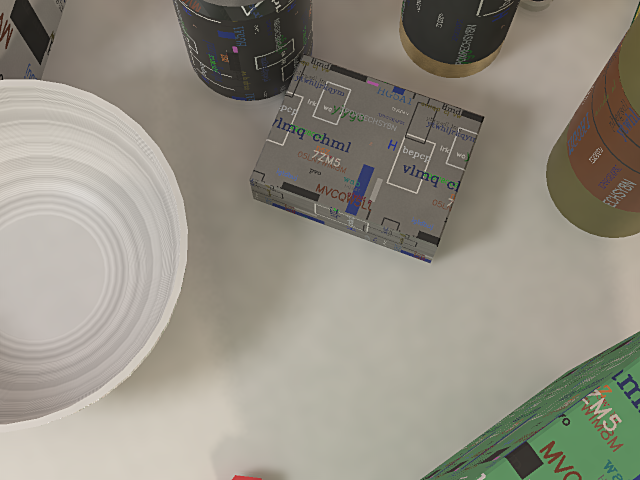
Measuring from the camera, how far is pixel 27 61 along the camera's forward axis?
17.54 inches

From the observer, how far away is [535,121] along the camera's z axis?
0.461 m

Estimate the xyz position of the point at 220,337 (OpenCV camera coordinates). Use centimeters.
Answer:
(-4.5, 4.4, 43.2)

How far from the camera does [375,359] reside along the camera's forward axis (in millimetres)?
429

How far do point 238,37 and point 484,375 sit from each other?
0.605 ft

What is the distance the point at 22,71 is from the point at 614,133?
267mm

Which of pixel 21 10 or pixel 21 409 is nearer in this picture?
pixel 21 409

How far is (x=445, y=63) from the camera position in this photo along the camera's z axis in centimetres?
45.3

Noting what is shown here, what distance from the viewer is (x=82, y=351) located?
0.424m

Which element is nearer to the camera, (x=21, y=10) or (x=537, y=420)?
(x=537, y=420)

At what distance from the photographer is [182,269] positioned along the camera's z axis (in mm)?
384

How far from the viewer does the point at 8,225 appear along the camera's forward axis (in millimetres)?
443

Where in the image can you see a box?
[365,157]

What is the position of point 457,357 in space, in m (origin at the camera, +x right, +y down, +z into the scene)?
(0.062, 0.053, 0.429)

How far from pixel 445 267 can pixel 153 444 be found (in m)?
0.155

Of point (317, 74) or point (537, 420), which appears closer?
point (537, 420)

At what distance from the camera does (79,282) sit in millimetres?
435

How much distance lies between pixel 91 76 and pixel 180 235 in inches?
4.92
